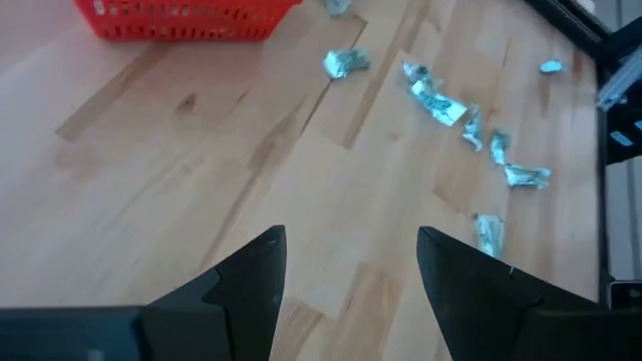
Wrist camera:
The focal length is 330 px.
In the left-right direction, how far is the red basket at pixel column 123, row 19 from the fingers? A rough figure will do.
Left by 6 inches.
How much up or down, in tool terms, separates the jaws' aim from the red basket? A rough figure will do.
Up by 3 inches.
How far ahead along the tool axis is the red basket from the TCP? A rough figure will do.
5 inches.
